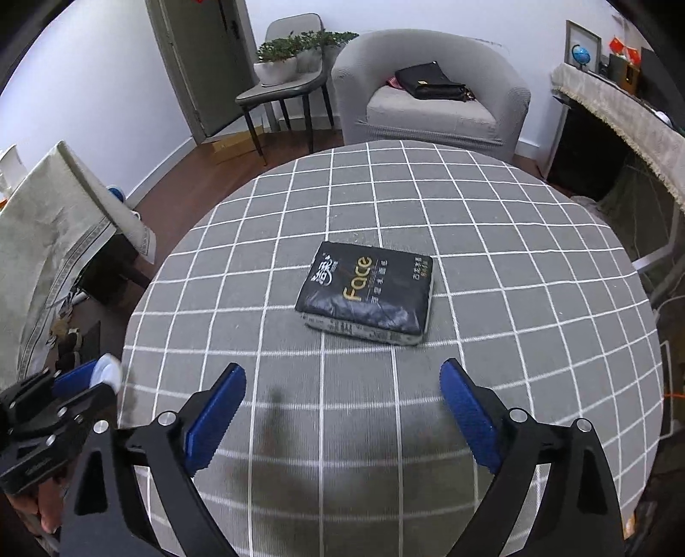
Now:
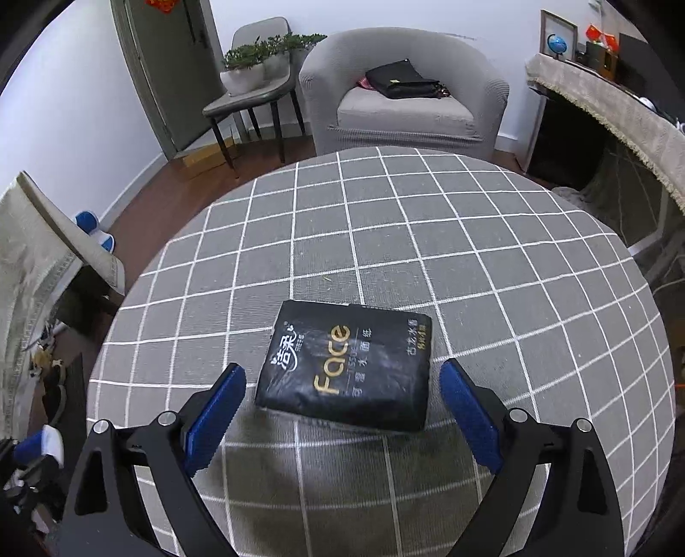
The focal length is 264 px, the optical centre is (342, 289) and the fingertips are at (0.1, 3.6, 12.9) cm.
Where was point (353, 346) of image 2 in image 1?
[373, 270]
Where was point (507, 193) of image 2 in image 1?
[508, 184]
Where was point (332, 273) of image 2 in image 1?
[359, 230]
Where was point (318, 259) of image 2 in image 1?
[348, 222]
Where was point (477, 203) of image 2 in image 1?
[480, 190]
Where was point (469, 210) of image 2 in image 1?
[473, 195]
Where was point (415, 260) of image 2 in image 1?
[425, 226]
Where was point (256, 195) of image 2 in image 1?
[297, 171]
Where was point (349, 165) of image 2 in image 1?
[376, 154]
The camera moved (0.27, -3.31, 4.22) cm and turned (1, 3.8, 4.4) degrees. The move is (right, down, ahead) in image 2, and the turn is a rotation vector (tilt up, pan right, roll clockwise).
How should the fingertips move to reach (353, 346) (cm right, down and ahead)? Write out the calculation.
In image 1: (373, 270)
Lens distortion: small
Corrected for the turn = (373, 270) rotated by (-1, -3.8, -4.4) degrees = (354, 273)
Shift in y = 273 − 346 = -73 px
Pixels from centre = 273 − 289 = -16 px
Depth = (focal length × move down − pixels from centre × move ahead) / shift = (264 × (-3.31) − (-16) × 4.22) / (-73) = (-873.84 − (-67.52)) / (-73) = -806.32 / (-73) = 11.0 cm
Right of the camera = (x − centre x) × depth / focal length = (353 − 342) × 11.0 / 264 = 0.5 cm
Down from the camera = (y − centre y) × depth / focal length = (346 − 289) × 11.0 / 264 = 2.4 cm
Offset = (right, down, depth) − fingertips = (0.5, 2.4, 11.0) − (0.1, 3.6, 12.9) = (0.4, -1.2, -1.9) cm
Would closing now pinch that exact spot? maybe
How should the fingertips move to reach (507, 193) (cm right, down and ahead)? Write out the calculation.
In image 1: (508, 184)
Lens distortion: too large to triangulate
Depth by eye ≈ 19.3 cm
Right of the camera ≈ 14.9 cm
Down from the camera ≈ -8.6 cm
Offset = (right, down, depth) − fingertips = (14.9, -8.6, 19.3) − (0.1, 3.6, 12.9) = (14.8, -12.2, 6.4) cm
Would closing now pinch that exact spot? no
